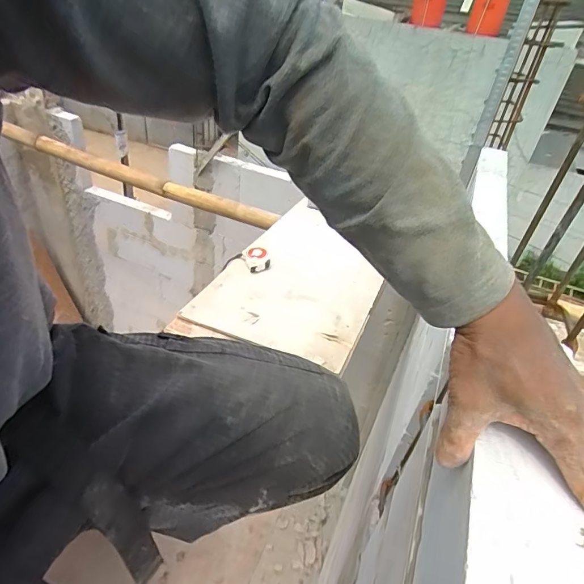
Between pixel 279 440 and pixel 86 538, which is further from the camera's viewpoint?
pixel 86 538

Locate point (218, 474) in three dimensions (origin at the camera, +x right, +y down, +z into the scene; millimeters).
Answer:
(-63, 156, 357)

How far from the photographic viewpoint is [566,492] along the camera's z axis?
246 mm

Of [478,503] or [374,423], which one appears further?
[374,423]

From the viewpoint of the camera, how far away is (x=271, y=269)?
3.673 ft

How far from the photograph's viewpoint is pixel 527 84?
3.819ft

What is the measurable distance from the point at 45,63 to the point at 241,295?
0.840 meters

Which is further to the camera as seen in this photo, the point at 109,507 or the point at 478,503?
the point at 109,507

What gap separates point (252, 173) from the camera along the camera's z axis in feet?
7.123

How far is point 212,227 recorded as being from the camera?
244.4cm

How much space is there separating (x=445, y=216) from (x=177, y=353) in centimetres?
26.3

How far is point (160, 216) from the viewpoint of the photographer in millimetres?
2639

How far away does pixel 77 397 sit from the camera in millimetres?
365

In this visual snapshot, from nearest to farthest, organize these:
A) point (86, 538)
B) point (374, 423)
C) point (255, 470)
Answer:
point (255, 470) < point (86, 538) < point (374, 423)

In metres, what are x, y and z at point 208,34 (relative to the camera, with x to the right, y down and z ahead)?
(-0.042, -0.128, 0.207)

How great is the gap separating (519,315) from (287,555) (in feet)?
8.315

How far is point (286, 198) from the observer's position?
6.817 feet

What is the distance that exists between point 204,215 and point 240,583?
82.71 inches

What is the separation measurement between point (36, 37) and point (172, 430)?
28.4cm

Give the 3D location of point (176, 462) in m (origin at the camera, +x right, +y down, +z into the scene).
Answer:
(-0.097, 0.144, 0.352)

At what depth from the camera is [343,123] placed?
0.803 feet

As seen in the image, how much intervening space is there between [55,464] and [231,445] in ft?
0.441

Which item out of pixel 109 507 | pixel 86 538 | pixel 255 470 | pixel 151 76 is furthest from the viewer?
pixel 86 538
